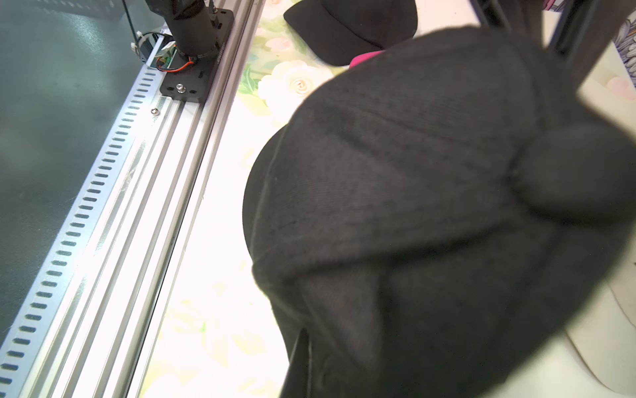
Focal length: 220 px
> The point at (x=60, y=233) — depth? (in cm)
approximately 27.3 centimetres
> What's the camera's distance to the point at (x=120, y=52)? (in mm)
approximately 373 millimetres
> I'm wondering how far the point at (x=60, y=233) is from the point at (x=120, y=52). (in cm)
approximately 29.1 centimetres
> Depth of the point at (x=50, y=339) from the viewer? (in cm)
approximately 23.7 centimetres
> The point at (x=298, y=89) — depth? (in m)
approximately 0.367 metres
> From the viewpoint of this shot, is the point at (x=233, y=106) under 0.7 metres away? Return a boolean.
true
